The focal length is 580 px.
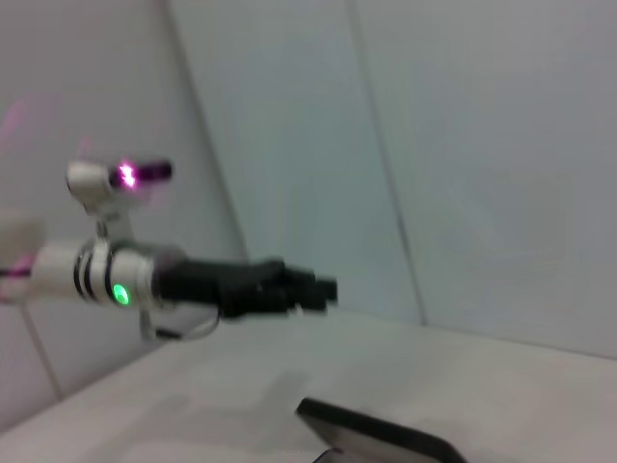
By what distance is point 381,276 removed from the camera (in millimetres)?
813

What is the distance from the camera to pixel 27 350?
889mm

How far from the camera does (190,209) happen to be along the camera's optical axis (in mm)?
1046

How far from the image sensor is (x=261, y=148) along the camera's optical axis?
901 millimetres

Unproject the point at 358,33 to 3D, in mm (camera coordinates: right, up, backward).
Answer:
(50, 234, -688)

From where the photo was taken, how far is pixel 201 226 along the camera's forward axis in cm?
106.1

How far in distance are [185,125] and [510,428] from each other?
2.384ft

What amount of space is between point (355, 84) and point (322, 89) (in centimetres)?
5.8

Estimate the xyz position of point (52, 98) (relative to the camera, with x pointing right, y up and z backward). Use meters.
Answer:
(-0.392, 0.200, -0.880)

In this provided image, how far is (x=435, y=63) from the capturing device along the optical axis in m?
0.63

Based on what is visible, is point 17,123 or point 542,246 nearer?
point 542,246

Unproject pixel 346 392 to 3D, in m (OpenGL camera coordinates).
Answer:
(0.036, -0.183, -0.671)

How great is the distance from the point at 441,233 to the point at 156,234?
52.4 centimetres

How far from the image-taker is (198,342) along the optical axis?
0.92m

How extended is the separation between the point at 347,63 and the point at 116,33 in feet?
1.39

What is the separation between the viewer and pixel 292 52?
0.78m

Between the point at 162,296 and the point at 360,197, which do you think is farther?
the point at 360,197

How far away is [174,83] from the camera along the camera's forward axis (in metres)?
0.99

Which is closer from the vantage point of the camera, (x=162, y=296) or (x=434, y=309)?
(x=162, y=296)

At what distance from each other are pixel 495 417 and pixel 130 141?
0.70 meters

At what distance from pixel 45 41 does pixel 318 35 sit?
16.52 inches
